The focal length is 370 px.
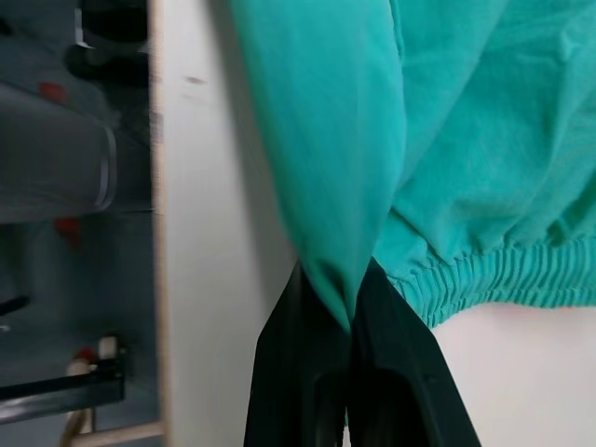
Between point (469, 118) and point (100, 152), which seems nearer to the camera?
point (469, 118)

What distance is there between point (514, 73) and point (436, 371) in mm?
84

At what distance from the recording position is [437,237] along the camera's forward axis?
10.1cm

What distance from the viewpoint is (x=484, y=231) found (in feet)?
0.347

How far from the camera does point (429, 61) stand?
0.094 m

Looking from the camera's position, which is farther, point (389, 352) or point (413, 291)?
point (413, 291)

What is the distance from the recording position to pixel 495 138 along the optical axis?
101mm

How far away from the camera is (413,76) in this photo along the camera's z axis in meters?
0.094

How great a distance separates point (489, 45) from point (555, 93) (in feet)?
0.072

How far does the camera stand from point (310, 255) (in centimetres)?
6.8

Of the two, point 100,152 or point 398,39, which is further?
point 100,152

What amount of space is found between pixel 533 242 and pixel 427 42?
0.221ft

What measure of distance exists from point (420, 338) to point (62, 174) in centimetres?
25.9

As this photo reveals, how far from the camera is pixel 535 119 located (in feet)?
0.330

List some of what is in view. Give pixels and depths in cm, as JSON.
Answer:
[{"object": "gathered waistband", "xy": [503, 274], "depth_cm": 10.9}]

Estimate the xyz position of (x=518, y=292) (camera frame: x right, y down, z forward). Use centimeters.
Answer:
(7.0, 2.1, 11.5)

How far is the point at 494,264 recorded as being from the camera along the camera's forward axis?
0.110 m

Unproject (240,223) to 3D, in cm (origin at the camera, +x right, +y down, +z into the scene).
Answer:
(-1.8, 0.0, 12.6)
